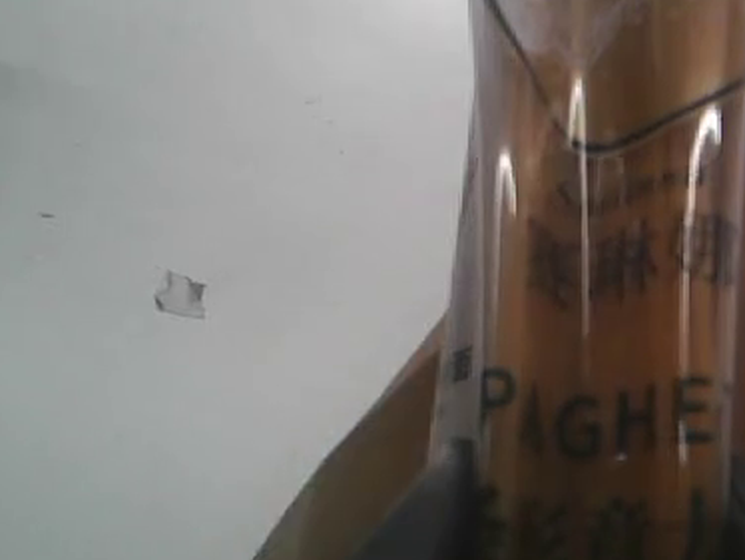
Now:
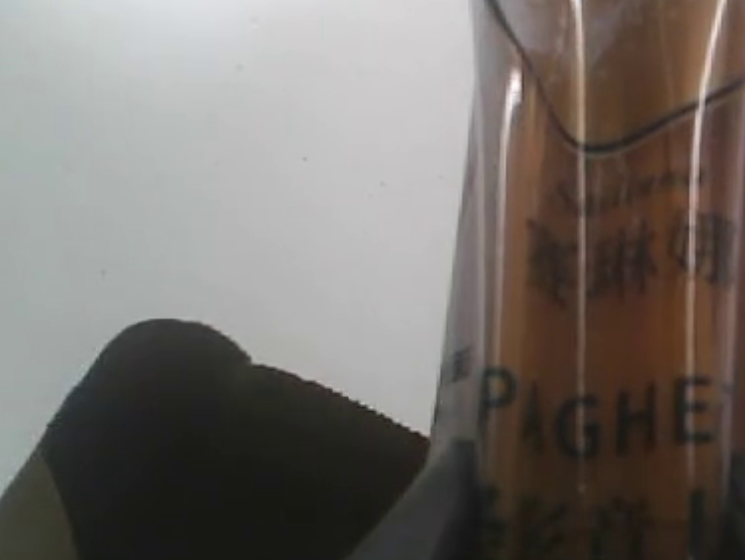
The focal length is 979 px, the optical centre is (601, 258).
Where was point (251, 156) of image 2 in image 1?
hidden
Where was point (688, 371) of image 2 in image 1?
moved
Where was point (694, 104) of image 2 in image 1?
moved
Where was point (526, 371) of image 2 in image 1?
moved
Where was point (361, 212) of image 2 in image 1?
hidden
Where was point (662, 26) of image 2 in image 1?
moved
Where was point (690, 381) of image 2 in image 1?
moved
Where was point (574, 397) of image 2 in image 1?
moved
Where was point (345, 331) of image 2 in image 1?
hidden
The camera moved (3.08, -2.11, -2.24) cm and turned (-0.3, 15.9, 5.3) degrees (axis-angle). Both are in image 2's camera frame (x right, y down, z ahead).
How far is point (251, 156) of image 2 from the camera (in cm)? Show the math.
Match in image 1: hidden, so can't triangulate
Depth ~ 62.8 cm
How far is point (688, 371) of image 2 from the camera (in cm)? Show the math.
Match in image 1: it moved, so can't triangulate
Depth ~ 9.6 cm
